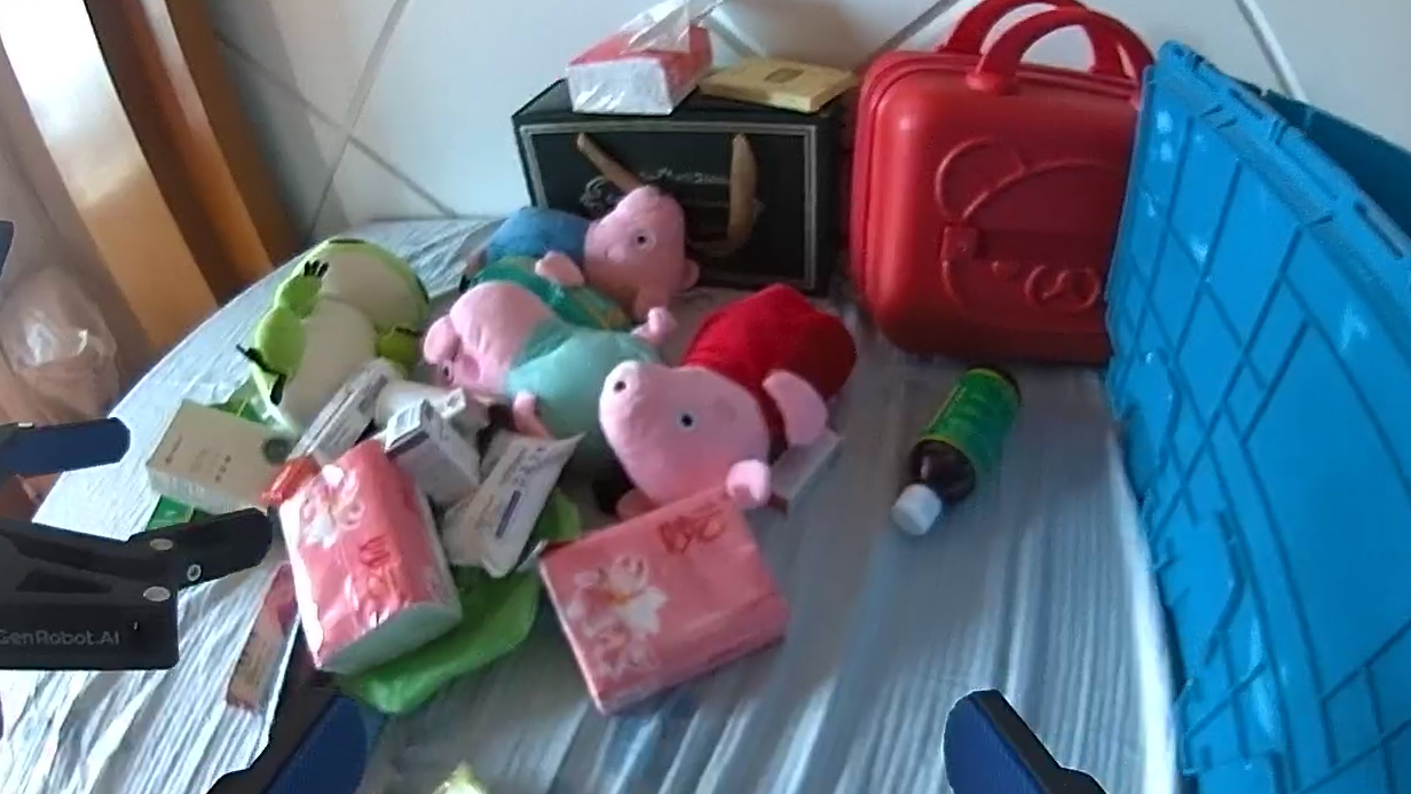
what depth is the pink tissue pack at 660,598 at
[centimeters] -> 37.2 centimeters.
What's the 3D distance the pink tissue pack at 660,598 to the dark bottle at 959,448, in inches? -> 8.5 inches.
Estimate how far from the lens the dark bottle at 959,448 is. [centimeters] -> 42.4 centimeters.
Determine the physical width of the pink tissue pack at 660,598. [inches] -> 4.4 inches.
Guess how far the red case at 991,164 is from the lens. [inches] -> 15.5 inches.
